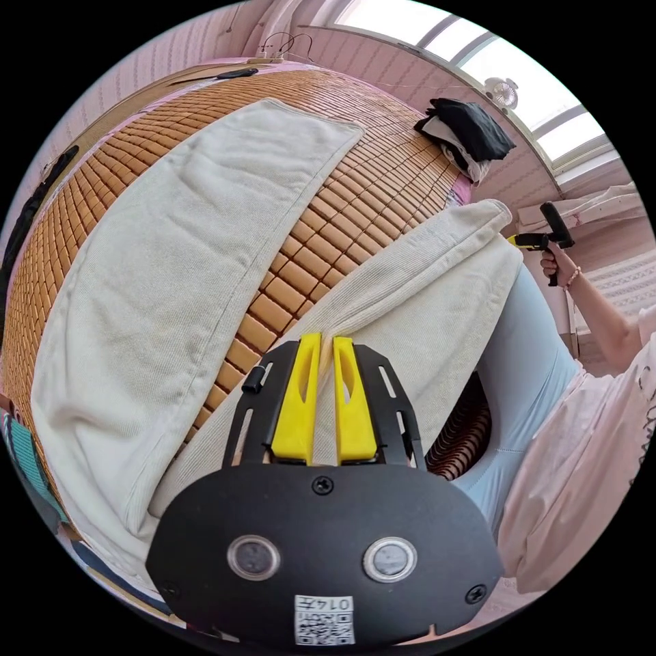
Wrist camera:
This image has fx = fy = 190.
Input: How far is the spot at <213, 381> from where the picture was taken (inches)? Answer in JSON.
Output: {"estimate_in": 5.9}
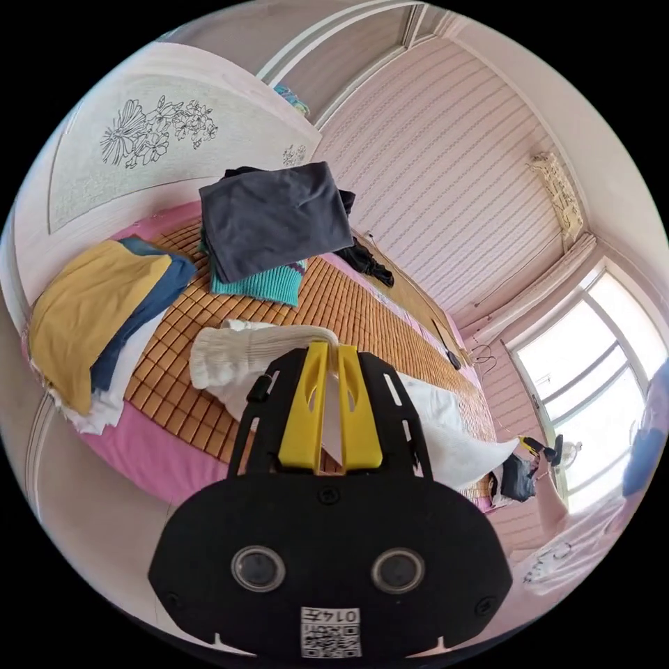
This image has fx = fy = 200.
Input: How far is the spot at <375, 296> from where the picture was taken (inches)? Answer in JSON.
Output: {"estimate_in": 40.8}
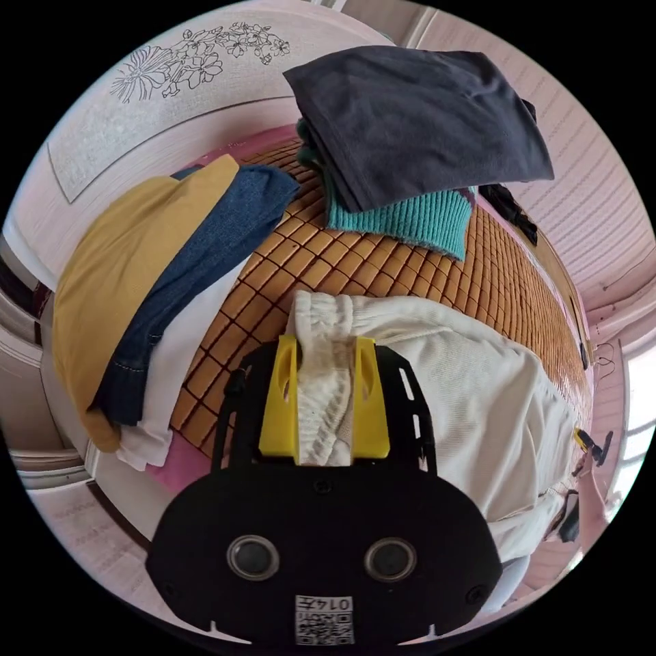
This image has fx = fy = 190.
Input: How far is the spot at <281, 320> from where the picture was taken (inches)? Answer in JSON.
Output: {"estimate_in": 7.8}
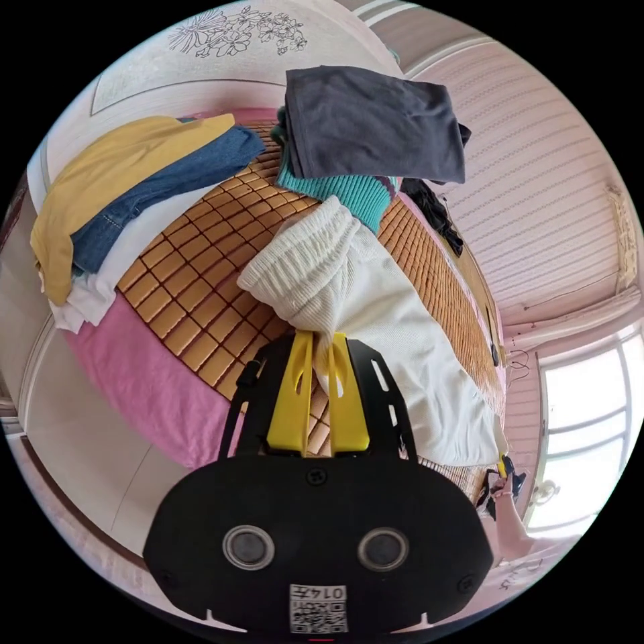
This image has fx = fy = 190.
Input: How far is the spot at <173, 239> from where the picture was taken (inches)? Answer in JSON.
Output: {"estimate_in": 6.9}
